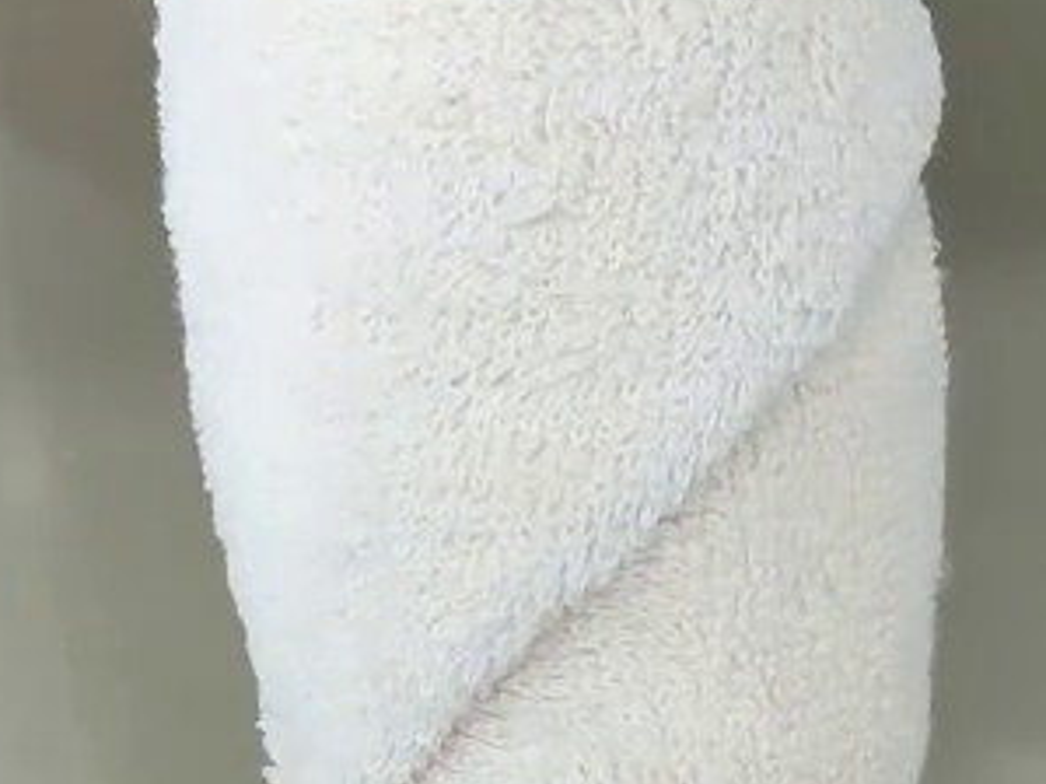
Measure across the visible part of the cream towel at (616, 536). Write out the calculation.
Real size ≈ 6.0 cm
Endpoints: (226, 553), (943, 522)
Apparent size = √((943 − 226)² + (553 − 522)²) = 718 px
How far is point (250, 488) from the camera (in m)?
0.099
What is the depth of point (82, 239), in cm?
15.7
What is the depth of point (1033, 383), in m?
0.149
